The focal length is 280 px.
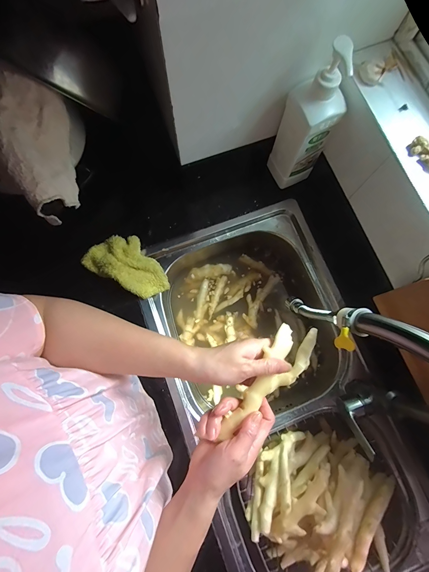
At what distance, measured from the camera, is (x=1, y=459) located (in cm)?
18.6

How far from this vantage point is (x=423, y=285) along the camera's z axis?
409mm

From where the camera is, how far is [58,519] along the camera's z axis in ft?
0.680

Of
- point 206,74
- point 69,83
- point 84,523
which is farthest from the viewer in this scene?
point 69,83

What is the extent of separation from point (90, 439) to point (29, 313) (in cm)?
14.2

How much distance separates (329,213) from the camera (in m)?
0.676

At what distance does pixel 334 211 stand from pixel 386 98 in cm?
26.9

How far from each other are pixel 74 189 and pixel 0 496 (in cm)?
39.7

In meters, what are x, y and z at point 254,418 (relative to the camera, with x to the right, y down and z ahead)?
(0.047, 0.155, 0.321)

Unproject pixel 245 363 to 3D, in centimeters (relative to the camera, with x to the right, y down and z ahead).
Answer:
(3.7, 9.2, 32.5)

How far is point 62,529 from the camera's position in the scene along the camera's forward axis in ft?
0.678

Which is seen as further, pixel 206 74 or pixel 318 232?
pixel 318 232

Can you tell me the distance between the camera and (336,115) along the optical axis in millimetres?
447

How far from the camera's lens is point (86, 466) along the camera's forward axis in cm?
25.0

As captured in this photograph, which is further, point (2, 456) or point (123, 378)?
point (123, 378)

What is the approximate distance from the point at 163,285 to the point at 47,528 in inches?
17.33

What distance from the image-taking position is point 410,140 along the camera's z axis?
1.345 feet

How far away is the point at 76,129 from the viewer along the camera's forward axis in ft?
1.691

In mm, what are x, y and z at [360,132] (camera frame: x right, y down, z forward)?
(307, -322, 576)

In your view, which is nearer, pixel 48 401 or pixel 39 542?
pixel 39 542

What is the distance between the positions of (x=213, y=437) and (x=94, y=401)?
14.2 cm

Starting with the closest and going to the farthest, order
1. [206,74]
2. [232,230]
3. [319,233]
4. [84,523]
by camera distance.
[84,523]
[206,74]
[232,230]
[319,233]

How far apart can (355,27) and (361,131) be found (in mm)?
203
